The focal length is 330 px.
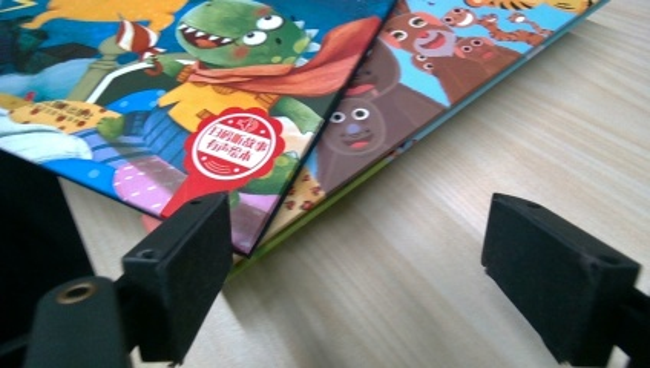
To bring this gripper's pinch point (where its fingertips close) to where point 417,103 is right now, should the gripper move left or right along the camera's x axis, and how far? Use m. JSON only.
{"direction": "right", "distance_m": 0.030}

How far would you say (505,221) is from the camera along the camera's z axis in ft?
0.278

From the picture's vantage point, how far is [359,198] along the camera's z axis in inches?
5.93

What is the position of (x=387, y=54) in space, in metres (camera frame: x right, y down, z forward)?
(0.029, -0.060, 0.155)

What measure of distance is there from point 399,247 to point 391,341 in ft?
0.116

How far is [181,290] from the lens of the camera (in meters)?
0.065

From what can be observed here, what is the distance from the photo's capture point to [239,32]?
159 millimetres

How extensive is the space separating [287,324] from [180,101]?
9.9cm

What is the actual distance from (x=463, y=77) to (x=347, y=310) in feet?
0.357

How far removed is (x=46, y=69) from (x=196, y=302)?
0.492 feet

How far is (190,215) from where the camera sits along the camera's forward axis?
0.245 feet

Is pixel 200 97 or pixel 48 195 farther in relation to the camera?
pixel 48 195

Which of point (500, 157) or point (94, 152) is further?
point (500, 157)

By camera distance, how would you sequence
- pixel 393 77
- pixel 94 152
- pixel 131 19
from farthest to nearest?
1. pixel 131 19
2. pixel 393 77
3. pixel 94 152

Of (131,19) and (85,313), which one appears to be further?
(131,19)

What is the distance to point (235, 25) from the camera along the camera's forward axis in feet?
0.532

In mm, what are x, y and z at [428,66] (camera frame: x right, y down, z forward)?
(47, -52, 149)

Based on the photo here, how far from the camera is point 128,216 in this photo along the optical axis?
15.6 cm

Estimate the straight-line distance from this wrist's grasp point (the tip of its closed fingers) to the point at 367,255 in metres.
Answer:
0.033

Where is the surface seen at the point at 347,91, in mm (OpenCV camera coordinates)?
(10, -40, 144)

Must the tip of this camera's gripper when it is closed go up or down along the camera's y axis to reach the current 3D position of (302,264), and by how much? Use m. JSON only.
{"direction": "down", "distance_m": 0.026}

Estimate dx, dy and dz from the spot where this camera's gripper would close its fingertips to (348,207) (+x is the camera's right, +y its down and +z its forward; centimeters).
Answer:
(0.2, 0.4, 3.6)

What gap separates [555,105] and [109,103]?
0.697ft

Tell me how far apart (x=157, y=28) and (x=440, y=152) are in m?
0.152

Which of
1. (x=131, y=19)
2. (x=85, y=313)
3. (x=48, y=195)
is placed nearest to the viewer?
(x=85, y=313)

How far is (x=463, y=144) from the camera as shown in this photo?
0.162 metres

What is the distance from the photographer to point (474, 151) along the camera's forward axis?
0.160 metres
